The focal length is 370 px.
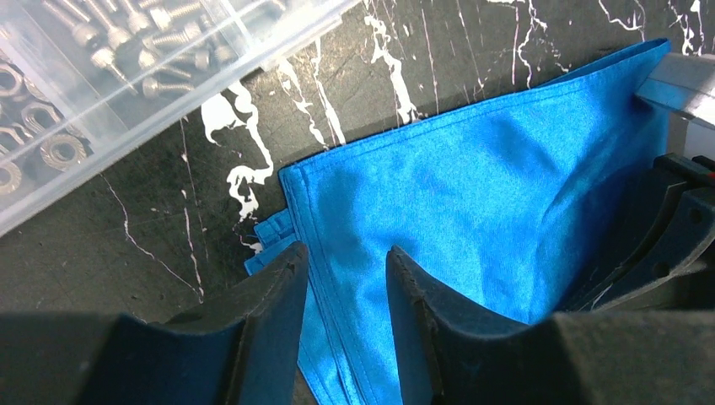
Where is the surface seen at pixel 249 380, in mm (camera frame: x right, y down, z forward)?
(-18, 32, 65)

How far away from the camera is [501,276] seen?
8.17 inches

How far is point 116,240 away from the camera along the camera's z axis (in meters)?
0.143

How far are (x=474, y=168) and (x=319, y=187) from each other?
0.078m

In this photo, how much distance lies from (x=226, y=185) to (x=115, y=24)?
6.7 centimetres

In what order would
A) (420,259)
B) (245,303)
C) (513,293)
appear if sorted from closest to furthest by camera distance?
(245,303), (420,259), (513,293)

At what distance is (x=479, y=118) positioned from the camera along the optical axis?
0.569 feet

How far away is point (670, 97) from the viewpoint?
0.556ft

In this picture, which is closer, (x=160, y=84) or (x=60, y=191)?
(x=60, y=191)

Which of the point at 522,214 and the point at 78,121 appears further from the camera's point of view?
the point at 522,214

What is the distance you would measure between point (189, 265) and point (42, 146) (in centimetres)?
6.7

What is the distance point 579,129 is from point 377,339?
0.149 metres

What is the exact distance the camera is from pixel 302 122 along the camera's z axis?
6.18 inches

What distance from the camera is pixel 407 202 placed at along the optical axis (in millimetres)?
175

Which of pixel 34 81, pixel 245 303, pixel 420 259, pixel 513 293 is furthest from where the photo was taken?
pixel 513 293

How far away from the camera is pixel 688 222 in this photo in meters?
0.176

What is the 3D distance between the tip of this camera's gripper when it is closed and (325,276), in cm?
2.8

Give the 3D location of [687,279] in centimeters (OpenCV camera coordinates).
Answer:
(18.2, 4.0, 19.5)

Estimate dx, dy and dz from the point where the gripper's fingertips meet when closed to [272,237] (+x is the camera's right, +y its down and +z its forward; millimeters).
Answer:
(-33, -4, 14)

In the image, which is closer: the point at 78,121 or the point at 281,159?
the point at 78,121

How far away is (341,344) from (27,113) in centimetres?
15.8

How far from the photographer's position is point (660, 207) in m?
0.191

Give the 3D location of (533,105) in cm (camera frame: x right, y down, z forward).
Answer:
(8.8, -4.9, 17.4)

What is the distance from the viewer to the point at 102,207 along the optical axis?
0.456 feet

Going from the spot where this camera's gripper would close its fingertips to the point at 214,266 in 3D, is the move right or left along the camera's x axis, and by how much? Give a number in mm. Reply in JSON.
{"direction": "left", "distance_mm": 57}

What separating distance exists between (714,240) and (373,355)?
176mm

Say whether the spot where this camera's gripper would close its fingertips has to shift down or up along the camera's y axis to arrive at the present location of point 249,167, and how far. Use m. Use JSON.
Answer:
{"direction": "up", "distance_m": 0.034}
